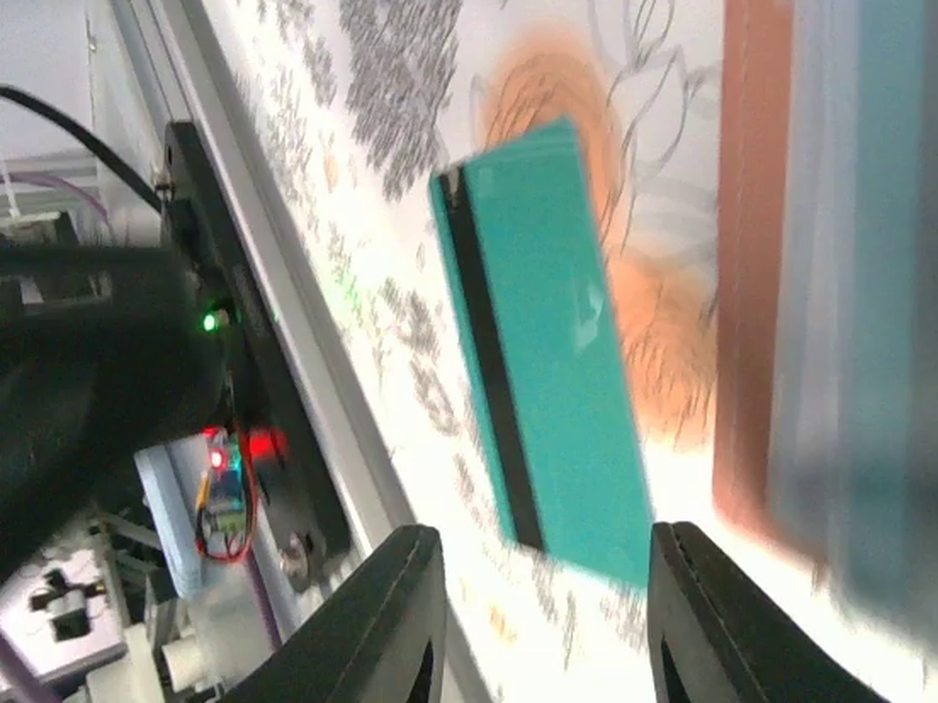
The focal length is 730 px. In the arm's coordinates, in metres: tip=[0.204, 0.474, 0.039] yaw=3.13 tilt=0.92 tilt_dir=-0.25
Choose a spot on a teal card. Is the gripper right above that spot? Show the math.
Teal card: at (549, 348)
Where the gripper would land: (706, 491)
Gap right in the picture ≈ -0.040 m
Gap up in the picture ≈ 0.013 m
Picture right, in the arm's axes = (cos(yaw), sin(yaw)) = (cos(3.13), sin(3.13)) = (-1.000, 0.012)
Picture up, in the arm's axes = (-sin(yaw), cos(yaw)) = (-0.012, -1.000)
Move = gap right · picture right + gap up · picture up = -0.040 · (-1.000, 0.012) + 0.013 · (-0.012, -1.000) = (0.040, -0.013) m
Target = tip + move = (0.204, 0.474) + (0.040, -0.013) = (0.244, 0.461) m
Length of the move = √(0.040² + (-0.013)²) = 0.042 m
Lined up (within 0.02 m)? 0.042 ≥ 0.02, so no
